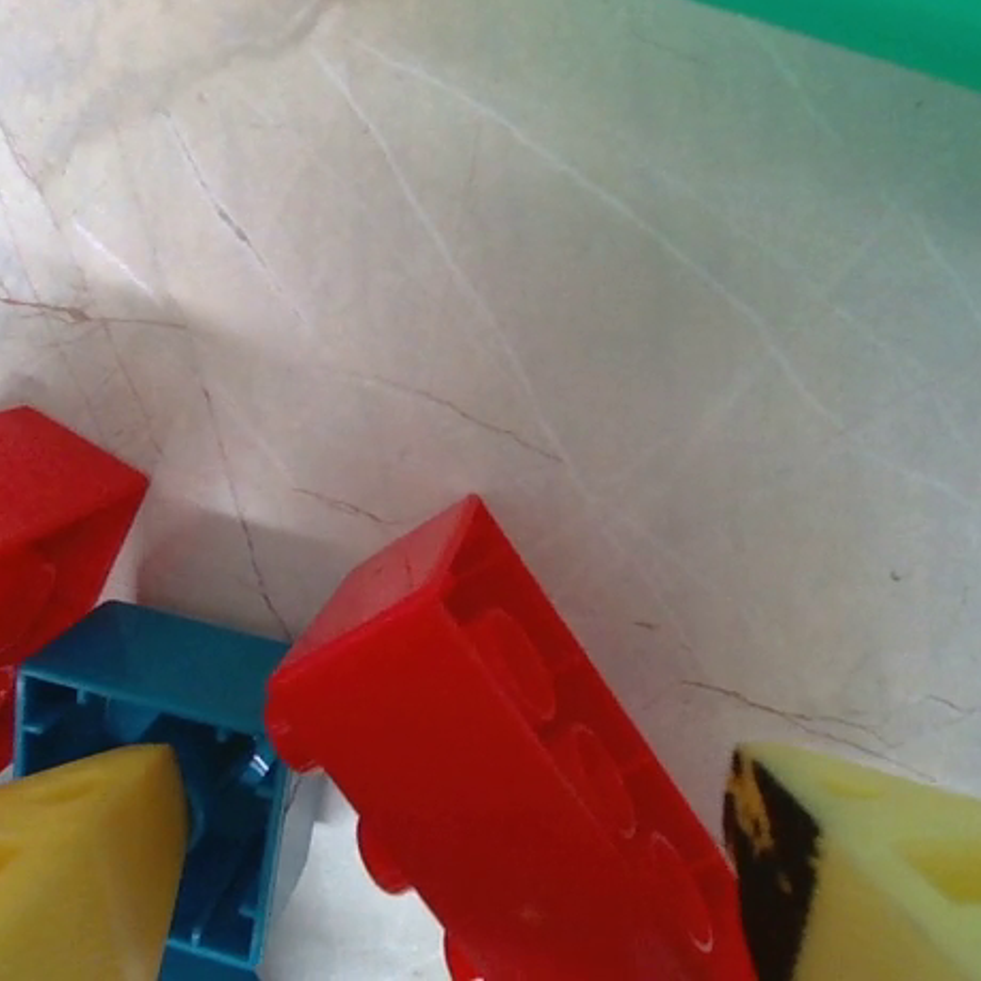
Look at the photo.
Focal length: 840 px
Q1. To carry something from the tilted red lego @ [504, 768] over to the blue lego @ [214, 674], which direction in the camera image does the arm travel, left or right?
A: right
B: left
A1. B

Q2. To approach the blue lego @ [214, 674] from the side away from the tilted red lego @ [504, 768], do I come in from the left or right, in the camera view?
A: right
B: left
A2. B

